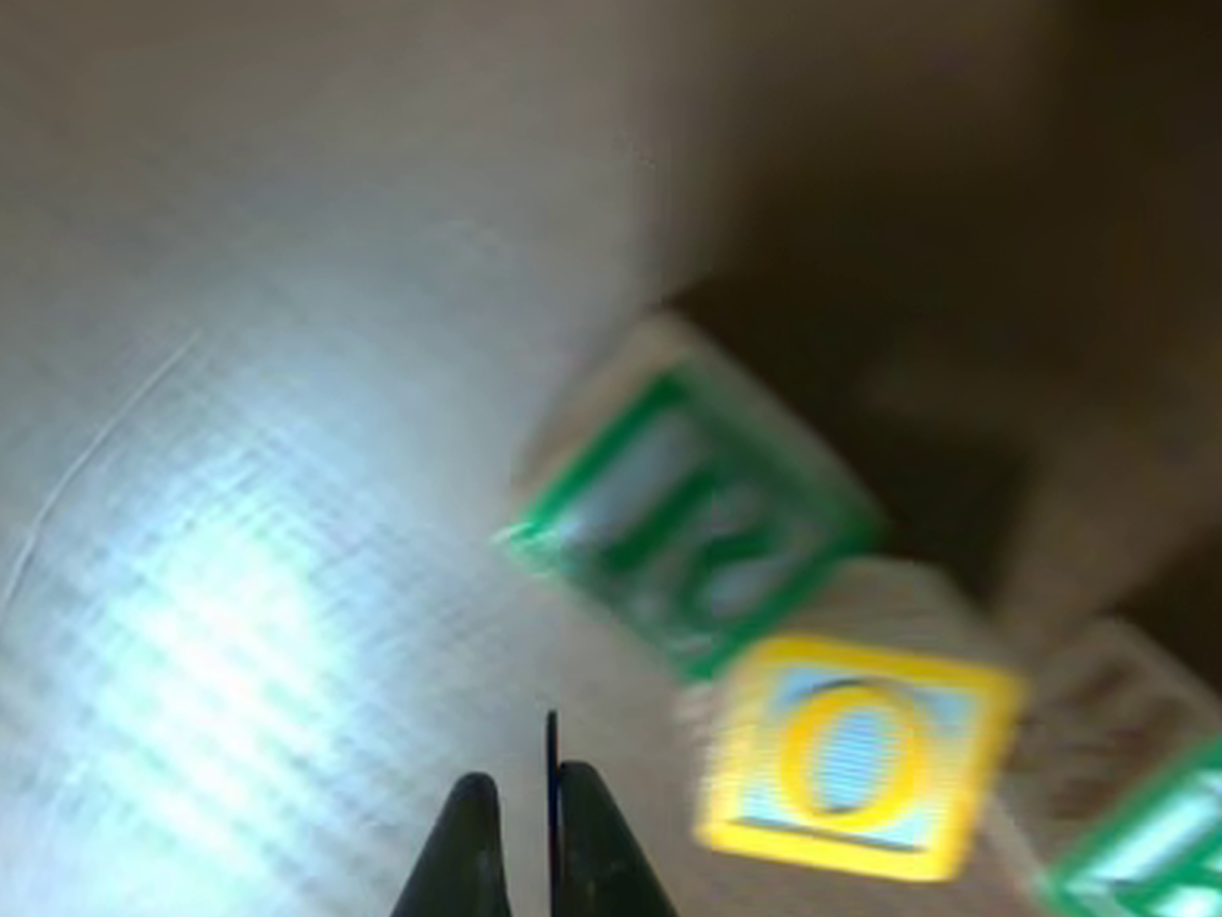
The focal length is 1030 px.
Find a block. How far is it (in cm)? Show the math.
Position in the image: (694, 518)
Opposite edges: (602, 608), (779, 407)
Span in the image = √((779 − 602)² + (608 − 407)²) = 268 px
Actual span ≈ 2.9 cm
Distance from the camera = focal length × actual span / span in the image = 1030 × 2.9 / 268 = 11.1 cm
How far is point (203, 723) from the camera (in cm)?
15.8
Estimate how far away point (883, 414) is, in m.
0.135
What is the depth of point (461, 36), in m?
0.124
